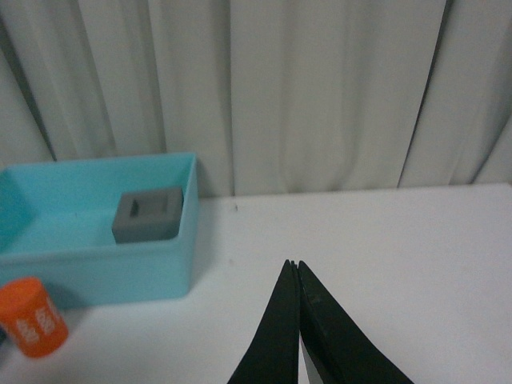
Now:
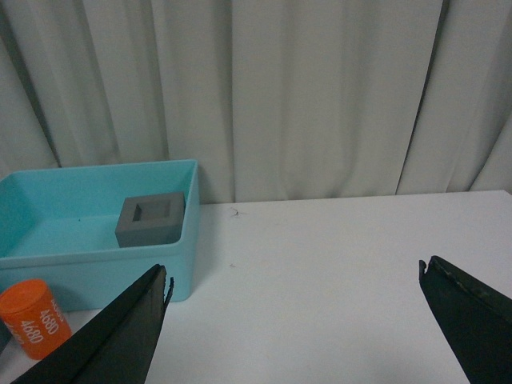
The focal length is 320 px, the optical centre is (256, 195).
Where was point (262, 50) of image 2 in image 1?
[261, 40]
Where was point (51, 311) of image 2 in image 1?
[46, 309]
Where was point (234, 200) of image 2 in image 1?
[233, 194]
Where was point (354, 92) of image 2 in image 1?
[356, 83]
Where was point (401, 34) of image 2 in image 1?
[405, 23]
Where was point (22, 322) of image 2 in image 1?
[17, 321]
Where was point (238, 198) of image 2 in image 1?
[237, 191]
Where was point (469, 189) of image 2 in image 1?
[472, 182]
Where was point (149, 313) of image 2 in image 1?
on the gripper
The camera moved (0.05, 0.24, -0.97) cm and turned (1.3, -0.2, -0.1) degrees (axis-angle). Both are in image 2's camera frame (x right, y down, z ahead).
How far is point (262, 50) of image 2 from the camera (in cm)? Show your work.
Match in image 1: (261, 40)
Lens distortion: small
Corrected for the turn = (261, 40) rotated by (-1.3, 0.2, 0.1) degrees = (262, 49)
Disparity in y = 49 − 50 = -1 px, too small to triangulate
Depth by eye ≈ 46.1 cm
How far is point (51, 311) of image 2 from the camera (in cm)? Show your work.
Match in image 1: (46, 309)
Lens distortion: small
Corrected for the turn = (46, 309) rotated by (-1.3, 0.2, 0.1) degrees = (46, 317)
Disparity in y = 317 − 311 = 6 px, too small to triangulate
Depth by eye ≈ 34.2 cm
